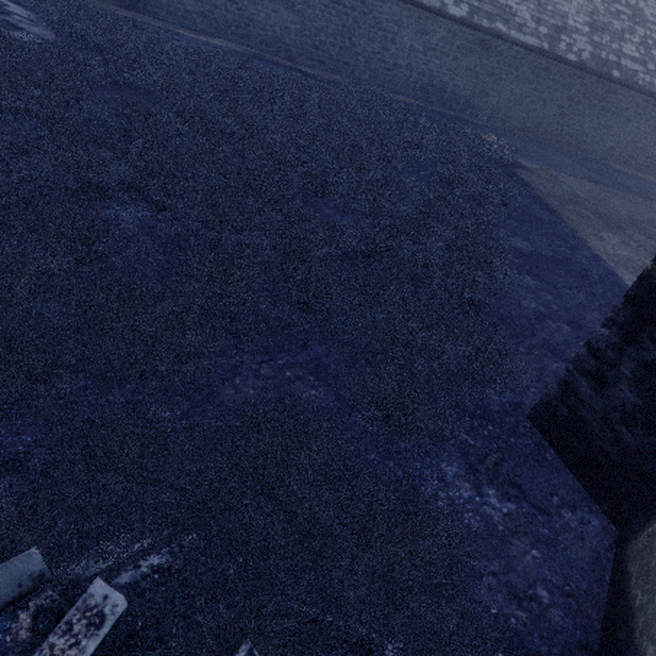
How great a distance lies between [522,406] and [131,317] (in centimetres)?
391

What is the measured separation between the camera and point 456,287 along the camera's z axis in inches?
245

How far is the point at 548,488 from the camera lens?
13.2 ft

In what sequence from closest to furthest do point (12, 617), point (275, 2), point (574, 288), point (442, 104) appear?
point (12, 617) → point (574, 288) → point (275, 2) → point (442, 104)

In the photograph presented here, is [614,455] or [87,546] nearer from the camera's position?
[87,546]

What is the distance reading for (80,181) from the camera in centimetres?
589

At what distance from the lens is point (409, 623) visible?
268 cm

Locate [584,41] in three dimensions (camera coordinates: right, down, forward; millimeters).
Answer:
(9636, -10732, 16463)

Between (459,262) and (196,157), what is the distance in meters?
3.98

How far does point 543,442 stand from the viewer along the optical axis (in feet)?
14.7

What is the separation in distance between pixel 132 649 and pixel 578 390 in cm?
387

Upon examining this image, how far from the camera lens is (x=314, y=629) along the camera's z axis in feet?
8.33

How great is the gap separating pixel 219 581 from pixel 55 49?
30.6 ft

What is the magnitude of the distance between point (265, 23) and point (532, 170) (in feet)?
32.7

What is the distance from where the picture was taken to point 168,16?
51.0 feet

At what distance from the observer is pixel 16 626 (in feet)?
7.30

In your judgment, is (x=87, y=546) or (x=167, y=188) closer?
(x=87, y=546)

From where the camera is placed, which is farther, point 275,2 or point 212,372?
point 275,2

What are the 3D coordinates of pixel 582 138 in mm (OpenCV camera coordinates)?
(10564, -7826, 18138)

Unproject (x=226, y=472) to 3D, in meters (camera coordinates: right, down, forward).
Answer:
(-0.63, 0.93, 3.04)

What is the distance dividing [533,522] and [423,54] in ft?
55.7

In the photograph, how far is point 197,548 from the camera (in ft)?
9.13

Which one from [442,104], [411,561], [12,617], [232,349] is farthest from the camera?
[442,104]
